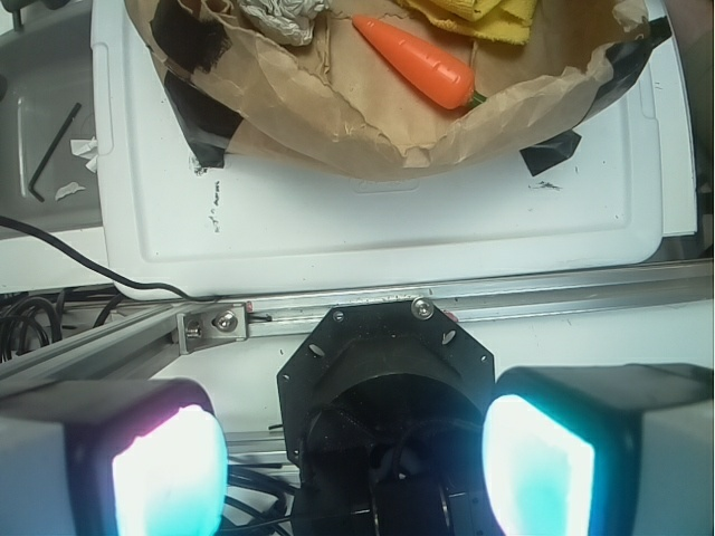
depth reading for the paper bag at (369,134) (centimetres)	14.4
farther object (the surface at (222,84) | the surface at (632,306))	surface at (632,306)
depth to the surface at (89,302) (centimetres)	30.6
